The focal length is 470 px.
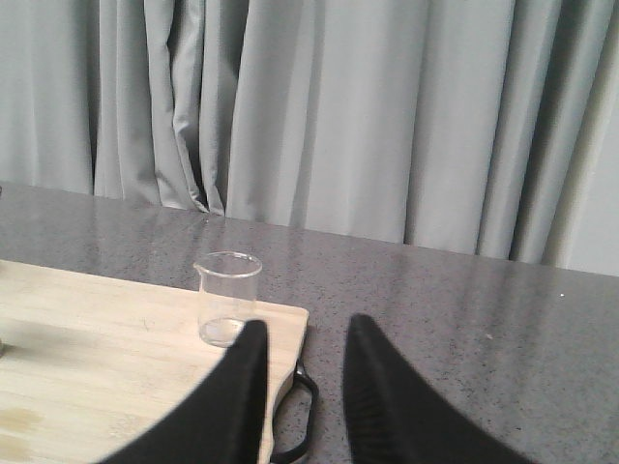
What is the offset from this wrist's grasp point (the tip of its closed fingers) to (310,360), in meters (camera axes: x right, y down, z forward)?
(-0.002, 0.083, 0.277)

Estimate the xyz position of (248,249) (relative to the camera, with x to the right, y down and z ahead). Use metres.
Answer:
(-0.088, 0.038, 0.640)

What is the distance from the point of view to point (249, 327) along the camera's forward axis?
0.11 meters

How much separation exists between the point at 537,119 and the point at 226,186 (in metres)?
0.48

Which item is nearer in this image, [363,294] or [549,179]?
[363,294]

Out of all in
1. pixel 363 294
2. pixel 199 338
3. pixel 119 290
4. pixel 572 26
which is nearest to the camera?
pixel 199 338

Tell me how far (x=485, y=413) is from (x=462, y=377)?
0.04 meters

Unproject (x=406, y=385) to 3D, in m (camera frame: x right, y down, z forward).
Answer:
(0.016, 0.029, 0.083)

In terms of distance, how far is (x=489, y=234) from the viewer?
2.406ft

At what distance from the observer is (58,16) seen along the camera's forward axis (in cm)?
73.6

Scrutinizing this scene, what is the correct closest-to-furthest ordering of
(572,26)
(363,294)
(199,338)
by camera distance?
(199,338)
(363,294)
(572,26)

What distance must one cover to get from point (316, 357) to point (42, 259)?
33.9 centimetres

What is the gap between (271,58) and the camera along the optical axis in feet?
2.37

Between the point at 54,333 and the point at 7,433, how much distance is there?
10.9 cm

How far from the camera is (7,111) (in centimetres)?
81.6

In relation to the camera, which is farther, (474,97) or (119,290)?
(474,97)

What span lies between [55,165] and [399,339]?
663 mm

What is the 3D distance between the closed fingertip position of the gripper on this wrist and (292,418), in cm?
22.8

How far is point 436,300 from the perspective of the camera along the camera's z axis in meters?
0.55

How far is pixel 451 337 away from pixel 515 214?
1.125ft

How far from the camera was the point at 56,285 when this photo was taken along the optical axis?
1.416 feet

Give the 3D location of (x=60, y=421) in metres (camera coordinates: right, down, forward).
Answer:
(-0.142, 0.113, 0.269)

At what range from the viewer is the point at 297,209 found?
79.2 cm

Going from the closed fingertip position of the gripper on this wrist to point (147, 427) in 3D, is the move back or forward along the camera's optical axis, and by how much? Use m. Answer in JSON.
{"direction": "forward", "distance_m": 0.155}

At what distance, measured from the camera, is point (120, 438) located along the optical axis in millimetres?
263

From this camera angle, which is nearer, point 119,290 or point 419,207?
point 119,290

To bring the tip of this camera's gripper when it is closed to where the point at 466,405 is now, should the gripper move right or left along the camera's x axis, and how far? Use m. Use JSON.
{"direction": "right", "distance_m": 0.115}
